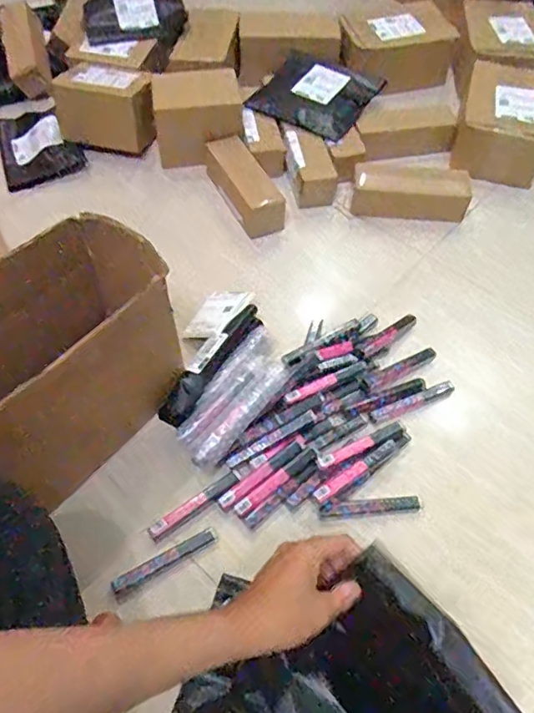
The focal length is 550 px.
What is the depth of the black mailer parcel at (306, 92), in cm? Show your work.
Endpoints: (244, 105), (386, 82)
True size: about 26.7 cm
Size in the image = sqrt((386 - 244)^2 + (105 - 82)^2) = 144 px
Distance from the camera = focal length * true size / size in the image = 550 * 26.7 / 144 = 102.0 cm
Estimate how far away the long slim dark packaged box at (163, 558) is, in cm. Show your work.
Endpoints: (112, 591), (215, 533)
True size: about 13.5 cm
Size in the image = sqrt((215 - 112)^2 + (591 - 533)^2) = 118 px
Distance from the camera = focal length * true size / size in the image = 550 * 13.5 / 118 = 62.9 cm
